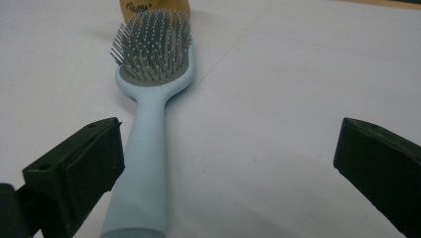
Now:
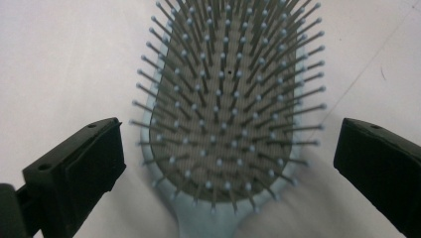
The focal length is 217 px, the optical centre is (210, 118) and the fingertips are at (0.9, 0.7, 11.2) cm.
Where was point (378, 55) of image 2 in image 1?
[235, 45]
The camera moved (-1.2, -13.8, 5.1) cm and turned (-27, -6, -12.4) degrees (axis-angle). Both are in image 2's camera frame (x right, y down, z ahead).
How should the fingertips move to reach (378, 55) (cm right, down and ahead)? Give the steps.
In image 1: (235, 45)
Lens distortion: small
Without the rotation = (235, 45) rotated by (27, 6, 12.4) degrees = (307, -93)
Disparity in y = -93 - 55 = -148 px
Pixels from centre = -93 - 118 = -211 px
Depth = (focal length · move down - pixels from centre · move ahead) / disparity = (217 · (-13.8) - (-211) · 5.1) / (-148) = (-2994.6 - (-1076.1)) / (-148) = -1918.5 / (-148) = 13.0 cm
Right of the camera ≈ 10.3 cm
Down from the camera ≈ -3.8 cm
Offset = (right, down, depth) - fingertips = (10.3, -3.8, 13.0) - (0.9, 0.7, 11.2) = (9.4, -4.5, 1.8) cm
Is that point where the fingertips would close? no
